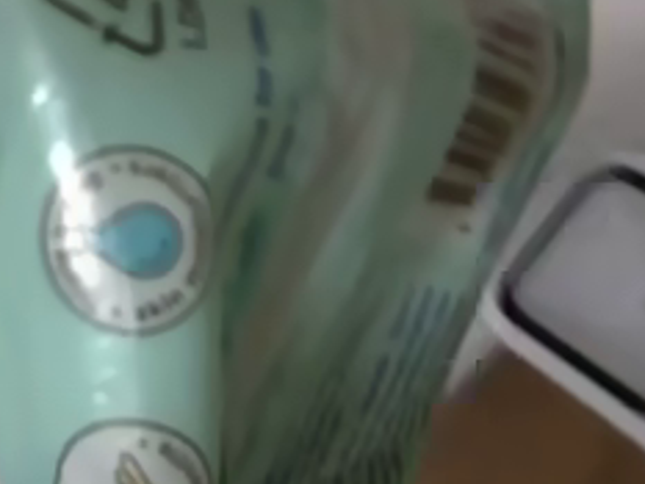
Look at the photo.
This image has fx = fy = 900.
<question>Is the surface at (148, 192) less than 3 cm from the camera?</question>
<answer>No</answer>
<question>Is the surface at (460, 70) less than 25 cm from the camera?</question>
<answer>Yes</answer>
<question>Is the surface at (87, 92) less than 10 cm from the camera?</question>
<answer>Yes</answer>
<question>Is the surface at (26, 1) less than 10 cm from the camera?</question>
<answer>Yes</answer>
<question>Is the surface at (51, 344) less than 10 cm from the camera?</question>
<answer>Yes</answer>
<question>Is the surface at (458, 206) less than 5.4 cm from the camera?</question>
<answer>No</answer>
